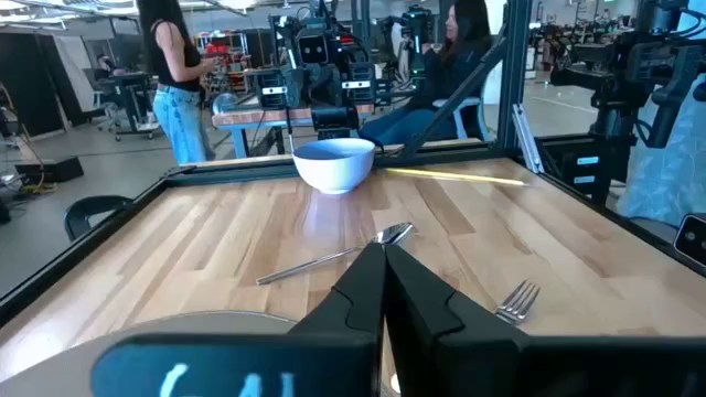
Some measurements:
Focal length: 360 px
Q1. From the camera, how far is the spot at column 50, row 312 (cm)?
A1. The distance between the lens and the spot at column 50, row 312 is 38.6 cm.

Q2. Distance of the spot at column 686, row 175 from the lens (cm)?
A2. The spot at column 686, row 175 sits 186.1 cm from the camera.

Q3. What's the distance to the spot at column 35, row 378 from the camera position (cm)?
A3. Relative to the camera, the spot at column 35, row 378 sits at a depth of 30.2 cm.

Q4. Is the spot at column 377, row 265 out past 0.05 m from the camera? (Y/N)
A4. Y.

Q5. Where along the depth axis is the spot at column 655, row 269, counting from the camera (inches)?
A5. From where the picture was taken, the spot at column 655, row 269 is about 14.7 in away.

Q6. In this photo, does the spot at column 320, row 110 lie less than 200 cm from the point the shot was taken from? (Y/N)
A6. Y.

